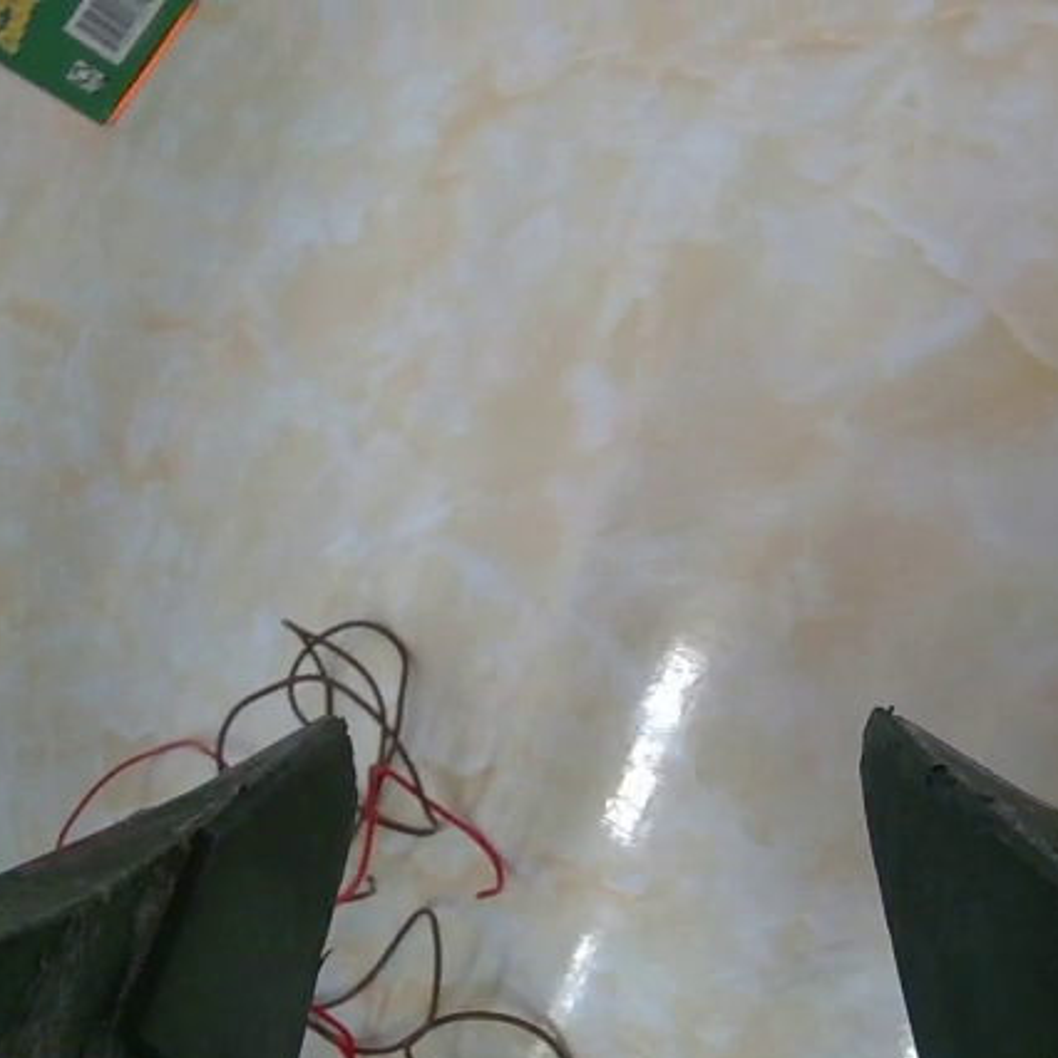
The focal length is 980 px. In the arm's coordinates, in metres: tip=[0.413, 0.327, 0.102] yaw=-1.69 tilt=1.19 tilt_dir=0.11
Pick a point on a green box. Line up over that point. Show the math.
Green box: at (93, 50)
Going straight down, the gripper lands at: (797, 774)
Error right in the image: about -0.270 m
Error up in the image: about 0.295 m
Image right, in the arm's axes = (cos(yaw), sin(yaw)) = (cos(-1.69), sin(-1.69)) = (-0.119, -0.993)
Image up, in the arm's axes = (-sin(yaw), cos(yaw)) = (0.993, -0.119)
Move = error right * image right + error up * image up = -0.270 * (-0.119, -0.993) + 0.295 * (0.993, -0.119) = (0.325, 0.233) m
Target = tip + move = (0.413, 0.327) + (0.325, 0.233) = (0.738, 0.560) m
Distance to move = sqrt(0.325^2 + 0.233^2) = 0.400 m
Already lined up (within 0.02 m)? 0.400 >= 0.02, so no
